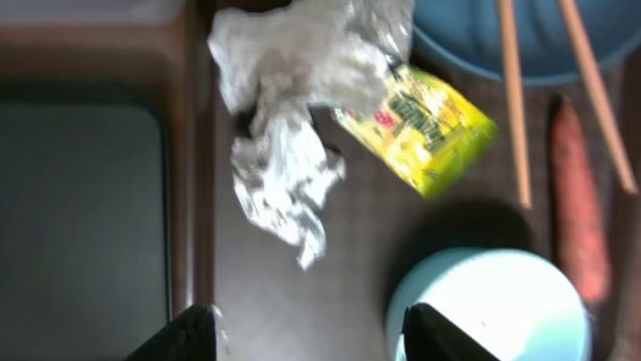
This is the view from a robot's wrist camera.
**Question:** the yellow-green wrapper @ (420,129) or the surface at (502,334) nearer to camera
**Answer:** the yellow-green wrapper @ (420,129)

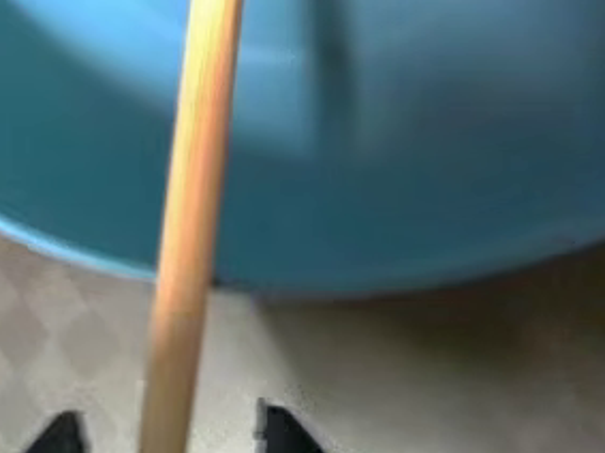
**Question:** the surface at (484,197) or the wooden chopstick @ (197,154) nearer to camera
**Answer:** the wooden chopstick @ (197,154)

